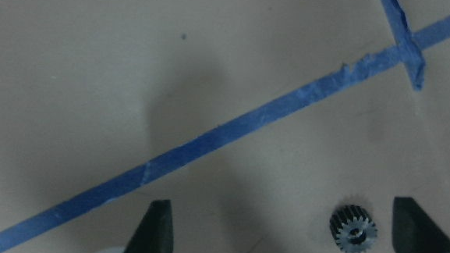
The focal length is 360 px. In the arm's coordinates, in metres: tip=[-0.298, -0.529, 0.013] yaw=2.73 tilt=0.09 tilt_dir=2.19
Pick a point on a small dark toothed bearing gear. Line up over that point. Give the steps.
Small dark toothed bearing gear: at (354, 231)
Going straight down, the gripper lands at: (273, 185)
Gap right in the image ~ 0.040 m
Gap up in the image ~ -0.025 m
Image right, in the arm's axes = (cos(yaw), sin(yaw)) = (cos(2.73), sin(2.73)) = (-0.916, 0.400)
Image up, in the arm's axes = (-sin(yaw), cos(yaw)) = (-0.400, -0.916)
Move = gap right * image right + gap up * image up = 0.040 * (-0.916, 0.400) + (-0.025) * (-0.400, -0.916) = (-0.027, 0.039) m
New position = tip + move = (-0.298, -0.529) + (-0.027, 0.039) = (-0.325, -0.490) m
Length of the move = sqrt((-0.027)**2 + 0.039**2) = 0.047 m
Lined up to begin with (within 0.02 m)? 0.047 >= 0.02, so no
